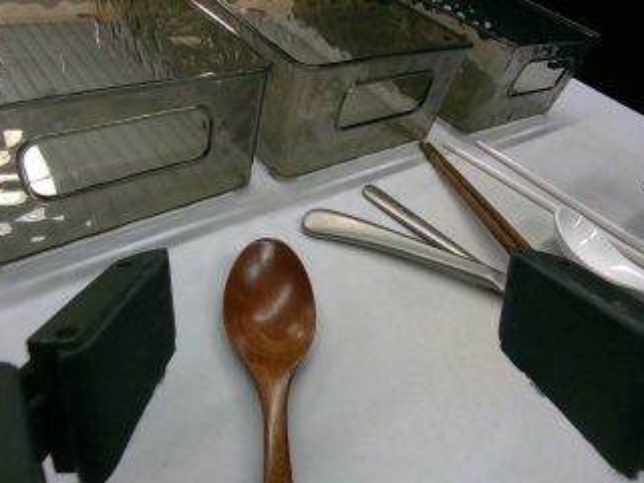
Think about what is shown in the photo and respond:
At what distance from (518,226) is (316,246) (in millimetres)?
148

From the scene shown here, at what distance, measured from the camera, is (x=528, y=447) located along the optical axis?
18.9 centimetres

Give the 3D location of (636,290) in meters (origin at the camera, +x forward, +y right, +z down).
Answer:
(0.264, 0.186, 0.029)

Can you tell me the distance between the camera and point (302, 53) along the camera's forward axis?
1.353 feet

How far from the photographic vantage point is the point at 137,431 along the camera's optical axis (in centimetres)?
15.5

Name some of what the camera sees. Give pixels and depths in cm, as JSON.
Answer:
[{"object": "wooden spoon", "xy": [270, 302], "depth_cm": 19.0}]

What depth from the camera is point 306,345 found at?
18.5 centimetres

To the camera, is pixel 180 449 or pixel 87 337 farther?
pixel 180 449

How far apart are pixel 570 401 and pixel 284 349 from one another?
0.121 m

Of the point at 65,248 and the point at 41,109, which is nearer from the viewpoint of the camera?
the point at 41,109

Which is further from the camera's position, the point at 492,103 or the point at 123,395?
the point at 492,103

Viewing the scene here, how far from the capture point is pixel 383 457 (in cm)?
17.1

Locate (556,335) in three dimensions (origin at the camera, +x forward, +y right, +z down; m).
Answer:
(0.078, 0.041, 0.016)

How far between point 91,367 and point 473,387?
0.181m

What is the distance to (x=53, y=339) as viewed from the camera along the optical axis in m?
0.061

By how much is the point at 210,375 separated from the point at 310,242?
0.094m

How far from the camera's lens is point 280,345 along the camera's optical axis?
0.180 m

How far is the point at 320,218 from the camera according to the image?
250 millimetres
